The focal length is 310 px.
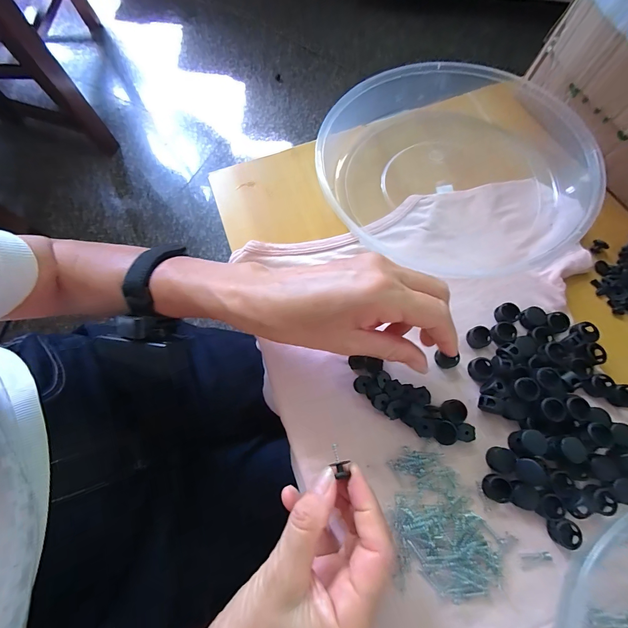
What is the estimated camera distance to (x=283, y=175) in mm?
309

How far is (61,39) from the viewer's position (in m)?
1.153

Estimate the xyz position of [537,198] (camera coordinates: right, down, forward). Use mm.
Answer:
(209, -108, 288)

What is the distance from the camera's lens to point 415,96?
0.331 metres

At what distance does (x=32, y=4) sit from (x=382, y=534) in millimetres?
1820

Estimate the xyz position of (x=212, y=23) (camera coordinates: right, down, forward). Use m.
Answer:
(-0.382, -1.089, 1.155)

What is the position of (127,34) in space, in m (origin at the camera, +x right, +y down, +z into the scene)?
(-0.724, -1.082, 1.194)

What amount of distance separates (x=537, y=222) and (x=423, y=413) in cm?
20.5

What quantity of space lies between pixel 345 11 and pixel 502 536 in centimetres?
156.4

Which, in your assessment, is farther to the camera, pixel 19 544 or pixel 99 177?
pixel 99 177

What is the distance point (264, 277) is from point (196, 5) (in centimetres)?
156.4

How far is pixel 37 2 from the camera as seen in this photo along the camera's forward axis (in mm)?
1067

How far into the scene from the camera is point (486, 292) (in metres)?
0.267

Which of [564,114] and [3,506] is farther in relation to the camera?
[564,114]

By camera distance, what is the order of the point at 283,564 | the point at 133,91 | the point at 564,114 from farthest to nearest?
the point at 133,91 > the point at 564,114 > the point at 283,564

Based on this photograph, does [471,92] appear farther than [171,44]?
No

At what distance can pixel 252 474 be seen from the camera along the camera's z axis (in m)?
0.334

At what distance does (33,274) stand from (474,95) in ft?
1.491

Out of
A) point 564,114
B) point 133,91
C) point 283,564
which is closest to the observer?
point 283,564

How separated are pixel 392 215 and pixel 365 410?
0.180m

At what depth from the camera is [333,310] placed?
0.175 metres

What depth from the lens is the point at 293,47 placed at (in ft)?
3.666

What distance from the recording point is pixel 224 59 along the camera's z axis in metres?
1.090
